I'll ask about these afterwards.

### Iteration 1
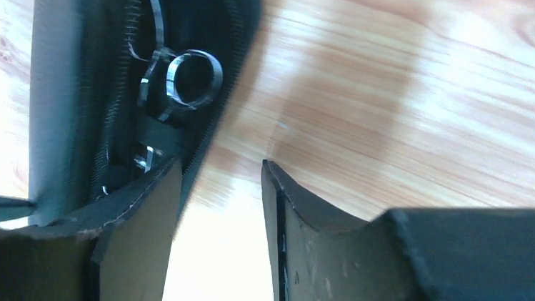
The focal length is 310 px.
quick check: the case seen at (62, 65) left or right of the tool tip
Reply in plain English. The case seen at (62, 65)? left.

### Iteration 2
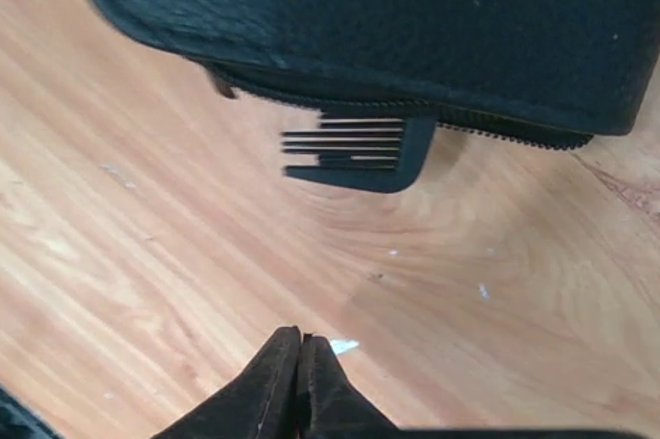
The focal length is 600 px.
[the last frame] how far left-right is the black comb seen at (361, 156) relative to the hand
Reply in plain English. Estimate: 0.6in to the right.

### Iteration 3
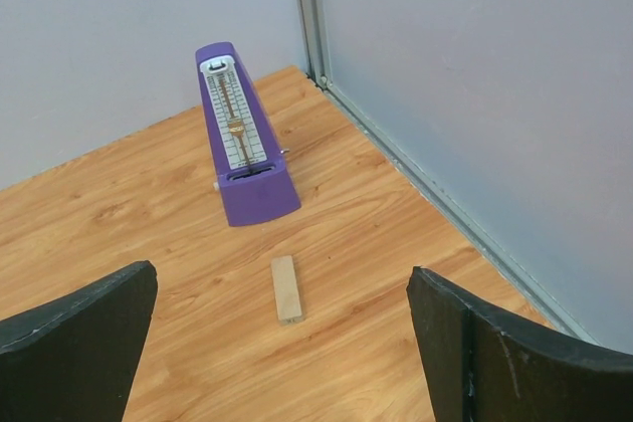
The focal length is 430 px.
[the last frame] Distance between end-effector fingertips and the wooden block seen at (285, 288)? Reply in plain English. Estimated at 12.1in.
